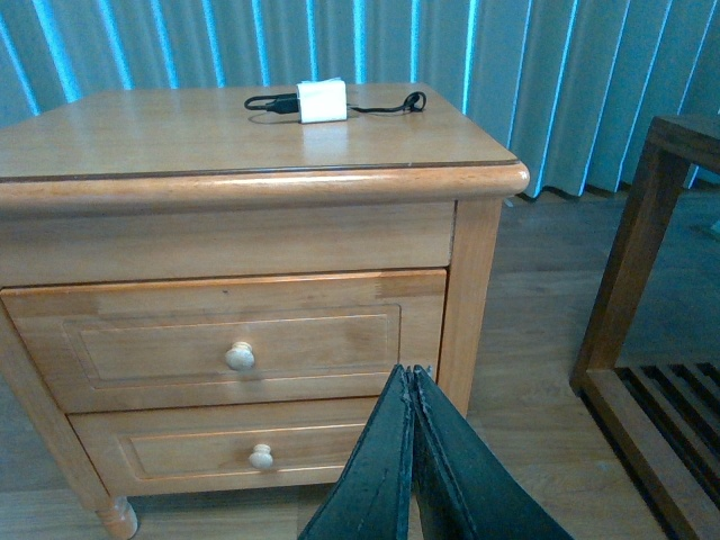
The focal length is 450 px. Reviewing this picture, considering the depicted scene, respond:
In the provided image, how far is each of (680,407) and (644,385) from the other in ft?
0.197

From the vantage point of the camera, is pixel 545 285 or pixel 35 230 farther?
pixel 545 285

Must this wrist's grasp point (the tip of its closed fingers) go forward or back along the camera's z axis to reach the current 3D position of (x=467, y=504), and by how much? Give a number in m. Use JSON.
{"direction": "back", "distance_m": 0.039}

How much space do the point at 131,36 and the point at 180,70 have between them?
14.2 centimetres

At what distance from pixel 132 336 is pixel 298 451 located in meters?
0.219

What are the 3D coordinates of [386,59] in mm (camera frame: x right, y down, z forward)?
(75, -643, 1322)

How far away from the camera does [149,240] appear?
348 millimetres

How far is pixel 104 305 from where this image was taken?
14.76 inches

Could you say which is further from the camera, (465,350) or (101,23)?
(101,23)

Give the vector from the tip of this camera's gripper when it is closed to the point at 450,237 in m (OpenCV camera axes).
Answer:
(0.065, -0.053, 0.266)

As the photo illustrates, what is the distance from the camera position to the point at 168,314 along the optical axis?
38.4 cm

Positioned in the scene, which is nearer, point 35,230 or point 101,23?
point 35,230

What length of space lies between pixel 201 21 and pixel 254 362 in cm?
115.0

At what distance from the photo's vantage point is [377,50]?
1.308 metres

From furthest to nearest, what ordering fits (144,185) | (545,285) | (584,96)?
1. (584,96)
2. (545,285)
3. (144,185)

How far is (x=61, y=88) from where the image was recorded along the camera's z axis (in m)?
1.232

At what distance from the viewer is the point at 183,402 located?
44.0 cm

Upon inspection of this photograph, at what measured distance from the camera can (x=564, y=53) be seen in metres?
1.346

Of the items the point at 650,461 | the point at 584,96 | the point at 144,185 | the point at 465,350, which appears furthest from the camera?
the point at 584,96

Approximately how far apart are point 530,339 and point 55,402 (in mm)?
806

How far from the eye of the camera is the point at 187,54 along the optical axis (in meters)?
1.249

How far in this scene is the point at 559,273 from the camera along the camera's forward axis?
1139 millimetres

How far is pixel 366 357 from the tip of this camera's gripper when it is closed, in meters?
0.328

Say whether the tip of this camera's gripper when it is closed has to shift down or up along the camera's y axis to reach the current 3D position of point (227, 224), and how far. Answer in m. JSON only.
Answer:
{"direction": "up", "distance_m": 0.062}

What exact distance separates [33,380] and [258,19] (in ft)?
3.777

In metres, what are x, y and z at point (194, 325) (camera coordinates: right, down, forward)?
(-0.146, 0.044, 0.392)

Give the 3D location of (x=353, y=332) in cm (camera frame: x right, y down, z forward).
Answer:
(-0.7, 5.2, 40.7)
